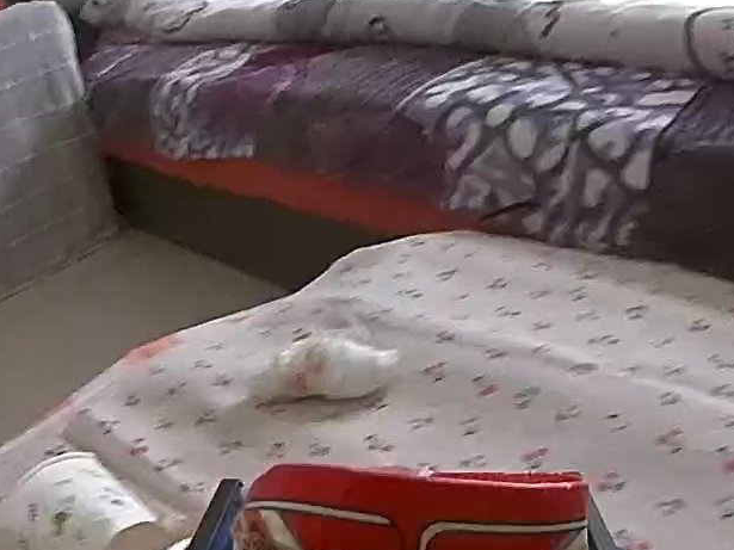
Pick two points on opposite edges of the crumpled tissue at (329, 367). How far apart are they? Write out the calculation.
Actual size ≈ 8.4 cm
Edges: (262, 369), (397, 367)
Size in pixels = √((397 - 262)² + (369 - 367)²) = 135 px
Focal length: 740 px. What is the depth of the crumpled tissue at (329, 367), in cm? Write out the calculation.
Distance from the camera = focal length × actual size / size in pixels = 740 × 8.4 / 135 = 46.0 cm
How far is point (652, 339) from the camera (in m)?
0.458
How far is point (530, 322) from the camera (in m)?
0.495
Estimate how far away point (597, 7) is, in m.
0.744
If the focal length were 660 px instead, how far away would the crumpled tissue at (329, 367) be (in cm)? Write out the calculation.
Distance from the camera = focal length × actual size / size in pixels = 660 × 8.4 / 135 = 41.1 cm
